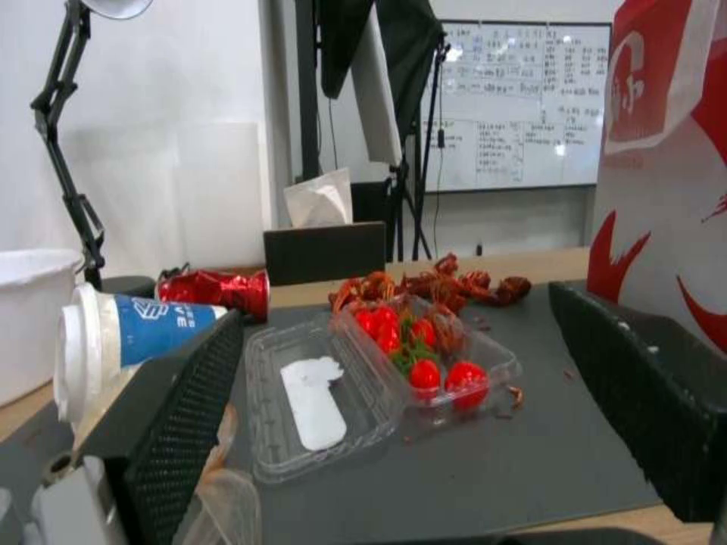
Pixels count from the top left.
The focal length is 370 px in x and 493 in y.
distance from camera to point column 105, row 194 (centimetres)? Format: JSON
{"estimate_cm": 72.7}

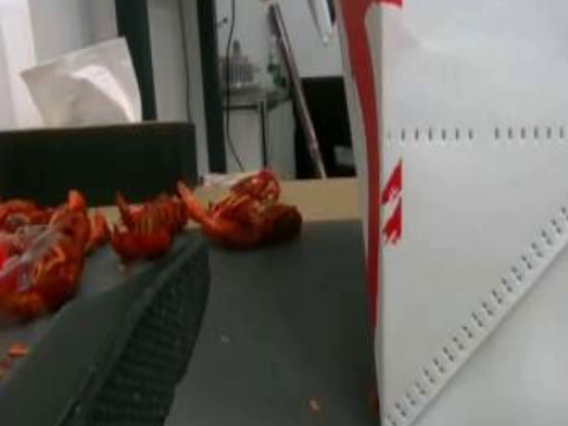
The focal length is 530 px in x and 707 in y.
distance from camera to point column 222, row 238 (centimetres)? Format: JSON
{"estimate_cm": 50.1}

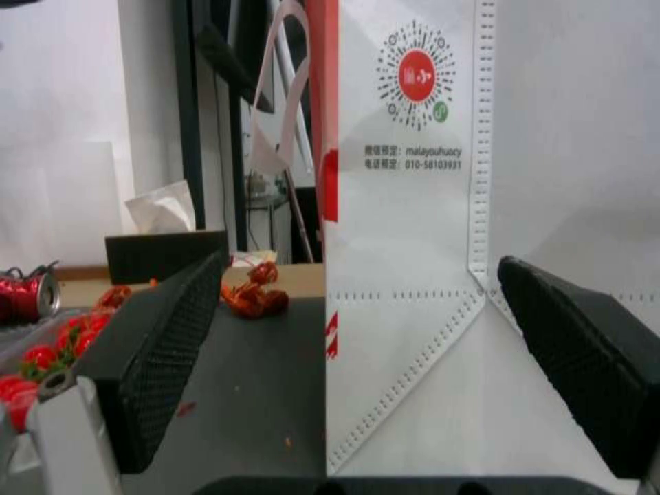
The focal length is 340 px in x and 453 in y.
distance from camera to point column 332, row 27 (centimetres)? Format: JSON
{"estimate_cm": 18.7}

